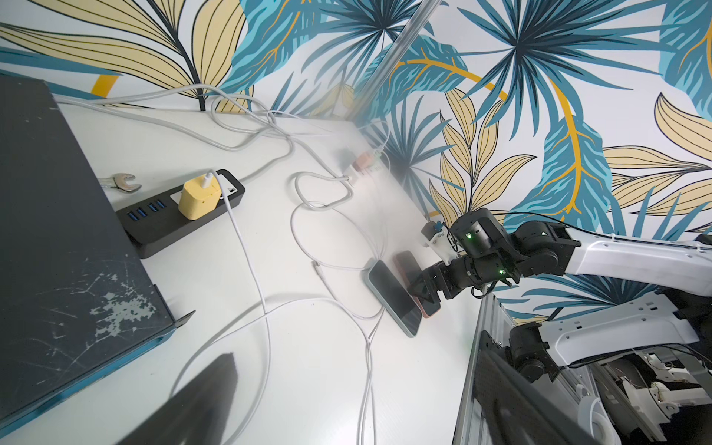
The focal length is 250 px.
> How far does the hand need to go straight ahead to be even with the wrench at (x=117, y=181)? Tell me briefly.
234 millimeters in the pointing direction.
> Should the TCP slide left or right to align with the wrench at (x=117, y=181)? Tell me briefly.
Left, as far as I can tell.
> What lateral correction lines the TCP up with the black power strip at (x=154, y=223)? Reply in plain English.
232 millimeters left to line up with the black power strip at (x=154, y=223).
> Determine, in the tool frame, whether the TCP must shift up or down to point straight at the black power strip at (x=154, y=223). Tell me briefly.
Move down.
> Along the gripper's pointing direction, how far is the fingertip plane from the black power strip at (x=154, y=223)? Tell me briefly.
That'd be 193 millimeters.
